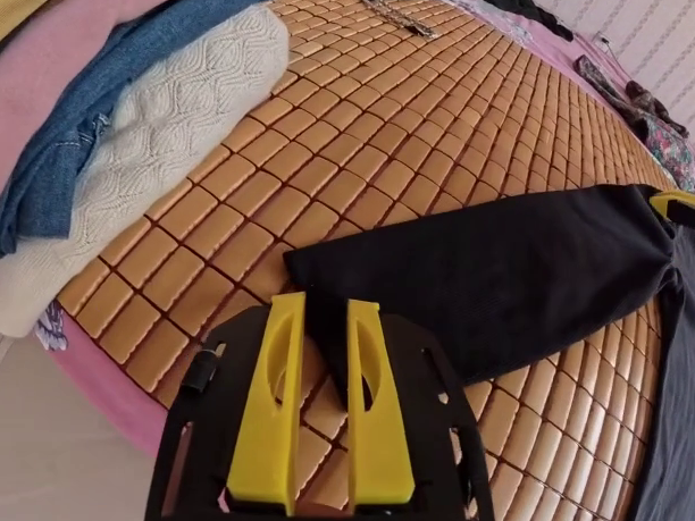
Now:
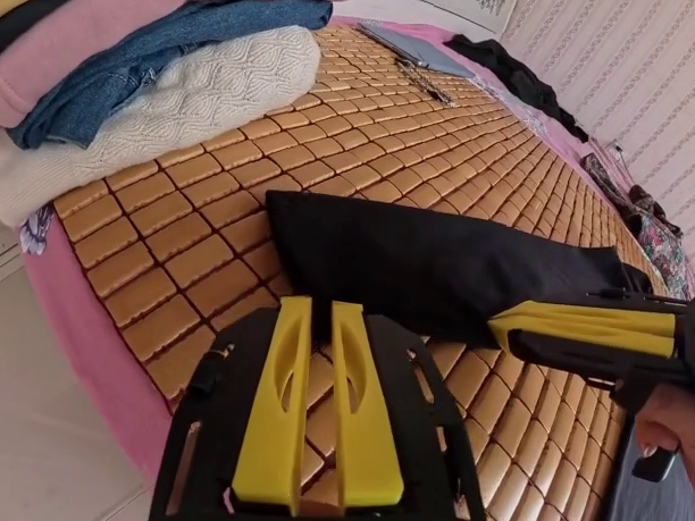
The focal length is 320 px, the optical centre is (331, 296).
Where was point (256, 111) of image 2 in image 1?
[234, 120]
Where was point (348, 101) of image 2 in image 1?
[325, 66]
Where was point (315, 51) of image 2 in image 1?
[281, 31]
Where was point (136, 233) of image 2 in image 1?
[158, 311]
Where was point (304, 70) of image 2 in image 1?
[276, 57]
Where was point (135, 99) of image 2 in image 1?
[97, 154]
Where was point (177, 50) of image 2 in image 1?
[124, 83]
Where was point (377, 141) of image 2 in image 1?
[371, 109]
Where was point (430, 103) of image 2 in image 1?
[412, 41]
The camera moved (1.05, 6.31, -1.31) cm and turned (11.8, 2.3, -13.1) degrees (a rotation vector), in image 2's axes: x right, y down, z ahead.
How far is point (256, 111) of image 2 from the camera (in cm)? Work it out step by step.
Same point in image 1: (234, 120)
Lens distortion: too large to triangulate
Depth ≈ 25.6 cm
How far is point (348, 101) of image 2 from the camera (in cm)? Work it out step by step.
Same point in image 1: (325, 66)
Lens distortion: too large to triangulate
Depth ≈ 36.3 cm
